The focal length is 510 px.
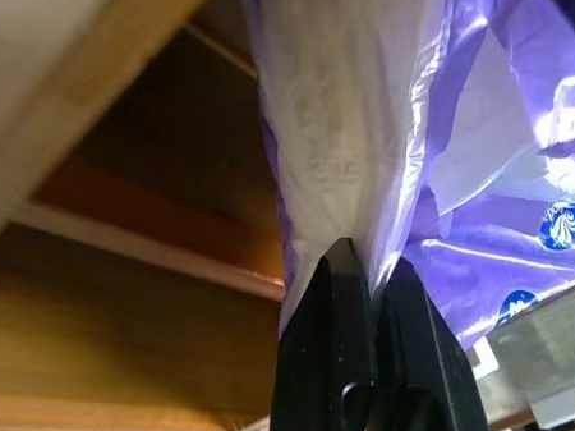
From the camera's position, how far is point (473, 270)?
12.3 centimetres

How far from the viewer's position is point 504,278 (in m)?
0.128

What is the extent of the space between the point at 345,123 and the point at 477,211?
3.9 cm

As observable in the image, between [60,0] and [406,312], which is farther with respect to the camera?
[60,0]

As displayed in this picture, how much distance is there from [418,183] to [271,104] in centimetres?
5.0

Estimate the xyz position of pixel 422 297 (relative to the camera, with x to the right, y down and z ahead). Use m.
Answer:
(0.023, 0.014, 0.082)

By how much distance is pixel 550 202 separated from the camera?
4.63 inches

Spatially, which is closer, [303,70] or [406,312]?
[406,312]

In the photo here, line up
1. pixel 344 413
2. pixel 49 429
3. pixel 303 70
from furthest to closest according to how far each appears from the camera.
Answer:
pixel 49 429, pixel 303 70, pixel 344 413

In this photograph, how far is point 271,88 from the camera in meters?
0.126

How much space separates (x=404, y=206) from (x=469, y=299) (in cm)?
5.1

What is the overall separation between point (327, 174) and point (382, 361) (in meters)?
0.046

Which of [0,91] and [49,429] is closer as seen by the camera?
[0,91]

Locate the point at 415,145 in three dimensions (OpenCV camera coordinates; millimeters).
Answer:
(23, -12, 87)

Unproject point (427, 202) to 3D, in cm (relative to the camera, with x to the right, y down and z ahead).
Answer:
(3.1, -0.3, 10.9)

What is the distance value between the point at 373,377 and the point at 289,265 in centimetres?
6.6

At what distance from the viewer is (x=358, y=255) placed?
0.093 metres

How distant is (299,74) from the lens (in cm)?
11.7

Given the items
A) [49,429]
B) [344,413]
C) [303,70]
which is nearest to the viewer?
[344,413]

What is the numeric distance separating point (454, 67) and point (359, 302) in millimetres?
50

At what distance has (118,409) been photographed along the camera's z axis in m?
0.278

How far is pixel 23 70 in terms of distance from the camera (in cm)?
13.2

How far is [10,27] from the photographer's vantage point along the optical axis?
0.447 feet
